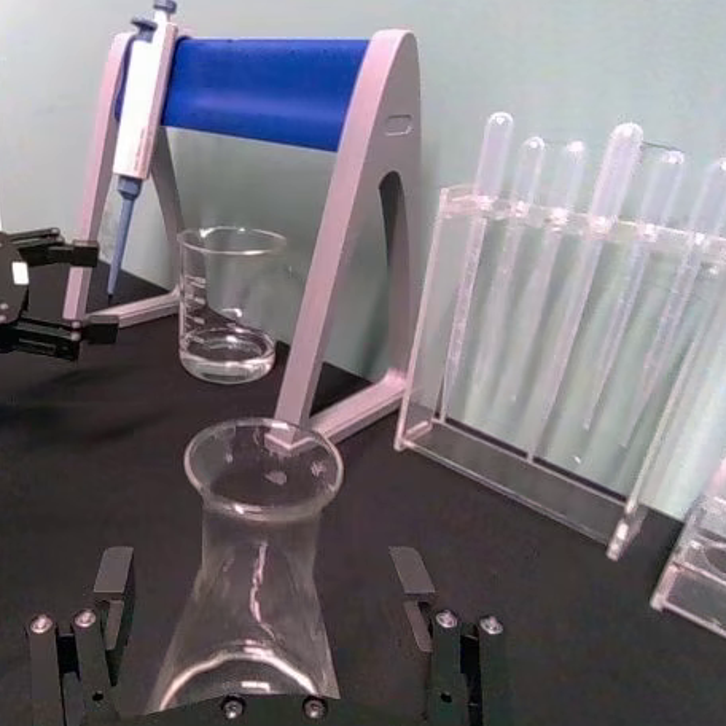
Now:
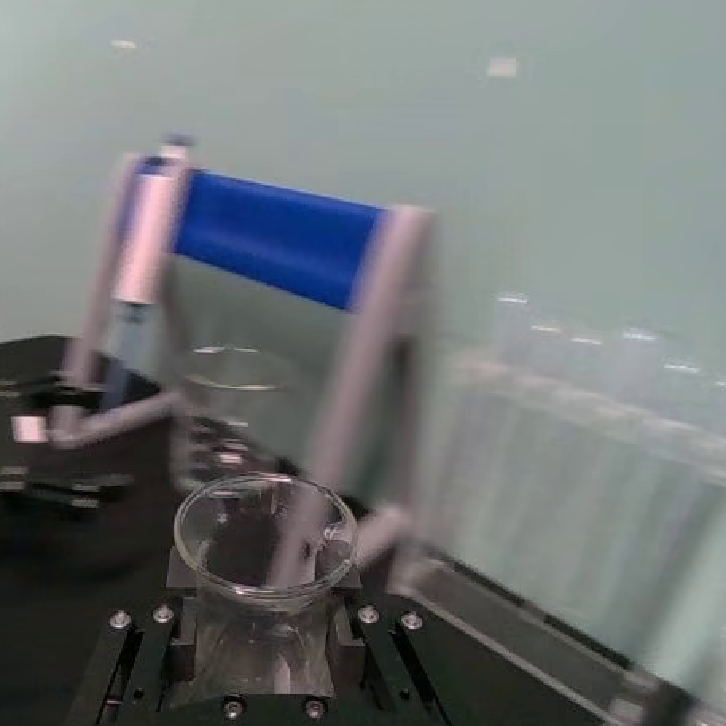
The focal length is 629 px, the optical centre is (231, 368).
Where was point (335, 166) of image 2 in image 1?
[325, 25]
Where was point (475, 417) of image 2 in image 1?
[469, 254]
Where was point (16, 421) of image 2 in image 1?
[6, 266]
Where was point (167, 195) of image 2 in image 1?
[157, 60]
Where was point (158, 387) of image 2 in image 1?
[165, 290]
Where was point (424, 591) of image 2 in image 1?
[422, 443]
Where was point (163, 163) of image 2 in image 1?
[151, 28]
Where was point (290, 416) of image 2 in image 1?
[293, 299]
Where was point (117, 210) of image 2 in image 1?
[109, 89]
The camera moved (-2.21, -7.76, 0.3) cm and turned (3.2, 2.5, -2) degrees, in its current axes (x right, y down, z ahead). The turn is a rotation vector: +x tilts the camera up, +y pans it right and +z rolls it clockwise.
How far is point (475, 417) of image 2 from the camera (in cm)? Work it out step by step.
Same point in image 1: (469, 254)
Lens distortion: small
Corrected for the turn = (469, 254) rotated by (-3.2, -2.5, 2) degrees = (439, 299)
Shift in y = 299 − 417 = -118 px
Pixels from centre = 299 − 368 = -69 px
Depth = (focal length × move down − pixels from centre × move ahead) ÷ shift = (629 × (-7.76) − (-69) × 0.3) ÷ (-118) = (-4881.04 − (-20.7)) ÷ (-118) = -4860.34 ÷ (-118) = 41.2 cm
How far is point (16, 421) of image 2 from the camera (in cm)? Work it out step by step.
Same point in image 1: (6, 266)
Lens distortion: small
Corrected for the turn = (6, 266) rotated by (-3.2, -2.5, 2) degrees = (-20, 292)
Shift in y = 292 − 421 = -129 px
Pixels from centre = 292 − 368 = -76 px
Depth = (focal length × move down − pixels from centre × move ahead) ÷ shift = (629 × (-7.76) − (-76) × 0.3) ÷ (-129) = (-4881.04 − (-22.8)) ÷ (-129) = -4858.24 ÷ (-129) = 37.7 cm
